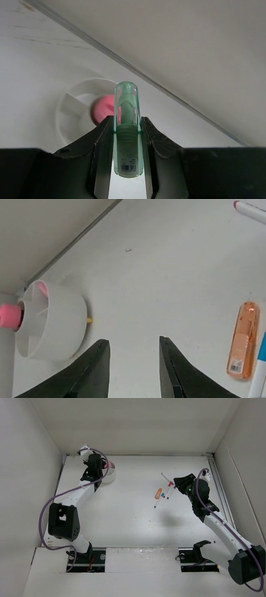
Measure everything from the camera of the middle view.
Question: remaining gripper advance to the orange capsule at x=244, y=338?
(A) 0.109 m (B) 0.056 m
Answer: (A) 0.109 m

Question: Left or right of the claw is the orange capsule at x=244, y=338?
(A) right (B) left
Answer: (A) right

